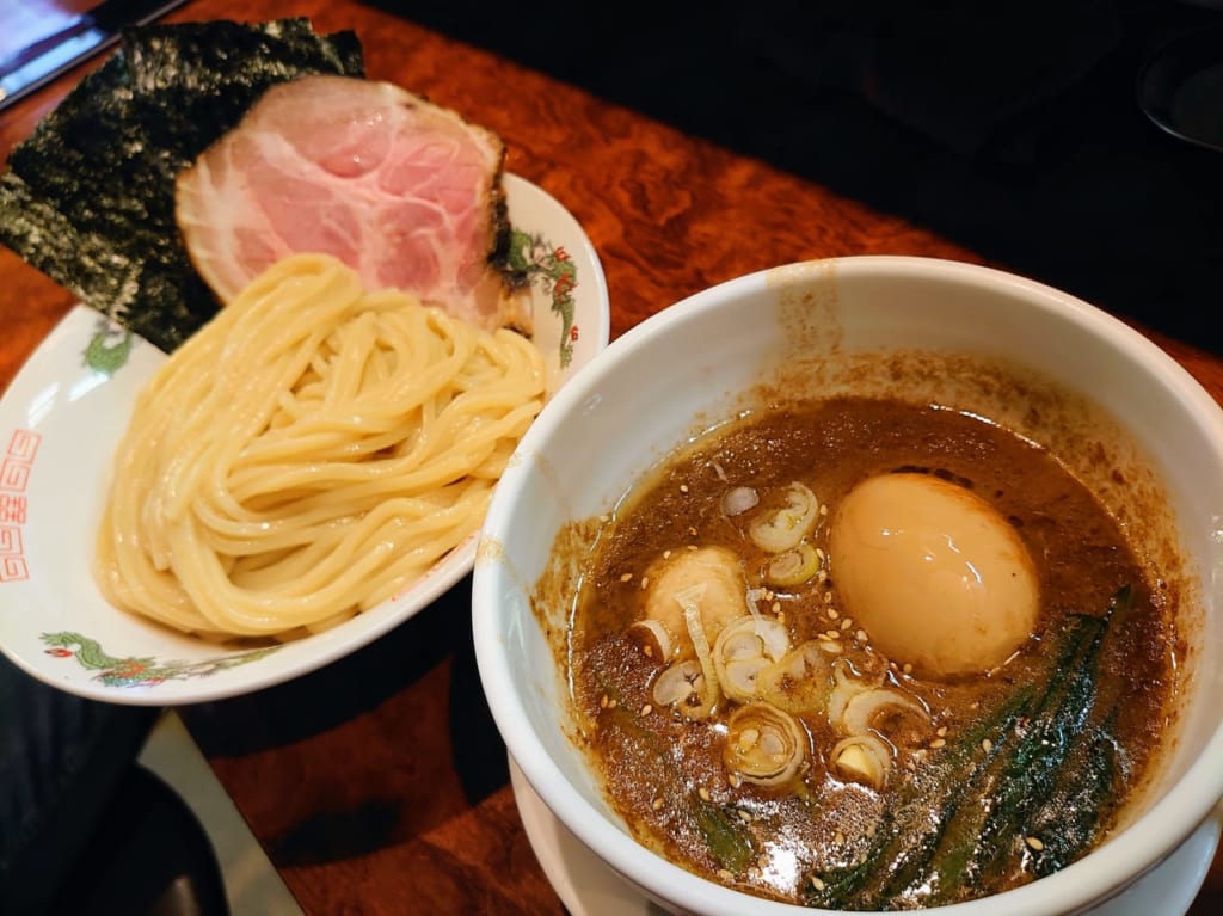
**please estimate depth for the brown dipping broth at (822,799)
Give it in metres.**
0.244 metres.

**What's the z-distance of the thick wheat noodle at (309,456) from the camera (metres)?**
0.386 metres.

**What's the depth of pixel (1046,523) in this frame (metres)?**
0.270 metres.

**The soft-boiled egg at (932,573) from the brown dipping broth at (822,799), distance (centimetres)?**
5.1 centimetres.

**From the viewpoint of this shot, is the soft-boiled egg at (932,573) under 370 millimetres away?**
Yep.

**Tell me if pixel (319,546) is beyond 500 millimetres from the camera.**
Nope.

